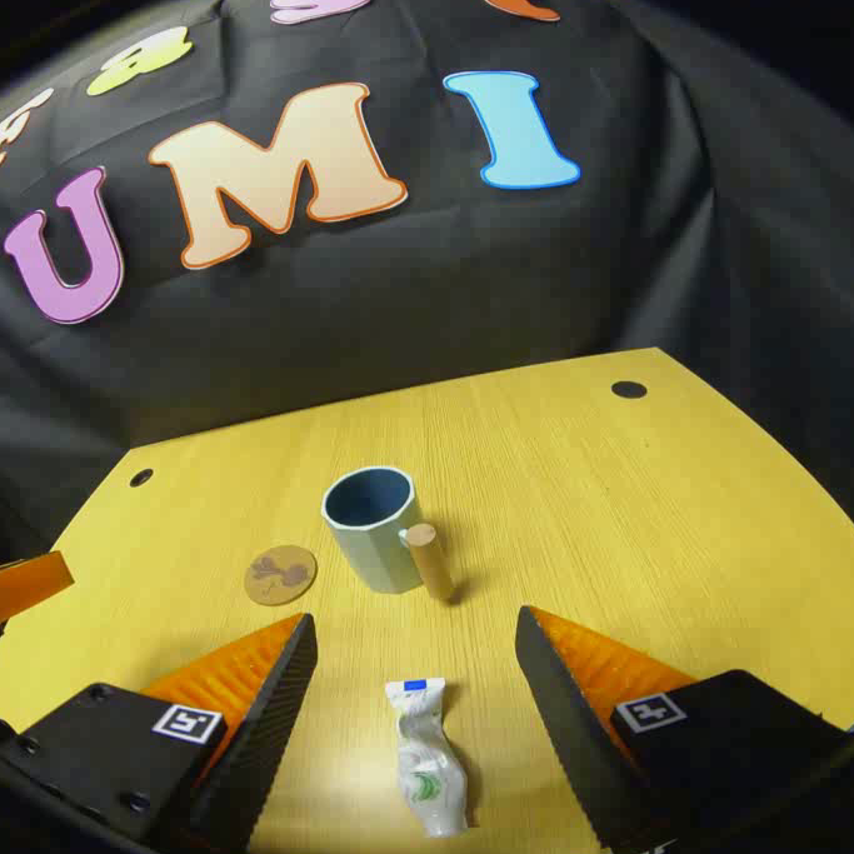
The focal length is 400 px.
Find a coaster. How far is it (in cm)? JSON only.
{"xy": [280, 574], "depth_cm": 39.6}
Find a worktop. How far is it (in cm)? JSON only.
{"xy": [685, 513], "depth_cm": 33.7}
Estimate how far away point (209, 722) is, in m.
0.060
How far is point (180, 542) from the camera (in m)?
0.474
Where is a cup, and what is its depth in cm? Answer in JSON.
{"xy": [375, 528], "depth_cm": 30.1}
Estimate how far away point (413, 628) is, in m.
0.314
